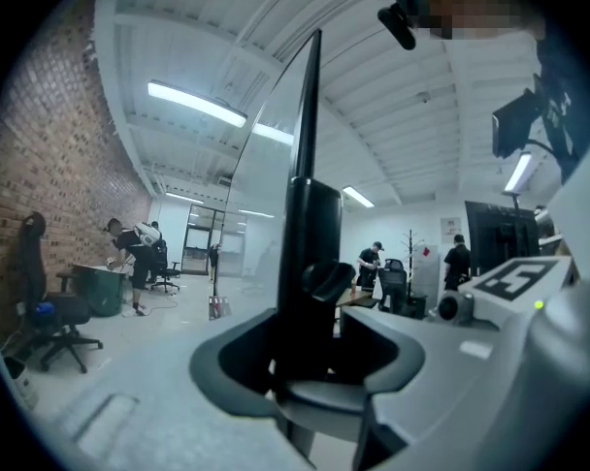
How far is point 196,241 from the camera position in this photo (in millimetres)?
4043

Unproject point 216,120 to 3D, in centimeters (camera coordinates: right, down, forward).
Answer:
(-105.1, -154.3, 154.0)

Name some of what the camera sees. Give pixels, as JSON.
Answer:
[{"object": "brick wall", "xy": [53, 186]}]

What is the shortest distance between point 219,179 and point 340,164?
237.3 cm

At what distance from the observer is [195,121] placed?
1.51 metres

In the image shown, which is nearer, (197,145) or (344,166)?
(197,145)

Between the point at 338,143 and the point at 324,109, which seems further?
the point at 338,143

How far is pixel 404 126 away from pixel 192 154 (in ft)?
11.05

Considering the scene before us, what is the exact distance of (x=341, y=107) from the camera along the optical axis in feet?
4.18

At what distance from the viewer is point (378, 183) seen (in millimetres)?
2651

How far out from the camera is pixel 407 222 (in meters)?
2.81

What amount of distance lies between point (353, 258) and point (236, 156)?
3.44m

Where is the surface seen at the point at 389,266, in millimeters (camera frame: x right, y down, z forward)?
(1101, 355, 1504)

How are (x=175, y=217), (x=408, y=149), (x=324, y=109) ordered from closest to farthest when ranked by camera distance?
(x=324, y=109)
(x=408, y=149)
(x=175, y=217)

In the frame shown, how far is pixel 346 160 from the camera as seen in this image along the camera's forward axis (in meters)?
2.19

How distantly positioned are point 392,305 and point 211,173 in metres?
4.01

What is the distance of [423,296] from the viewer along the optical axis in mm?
1885

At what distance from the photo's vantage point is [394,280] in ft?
4.71
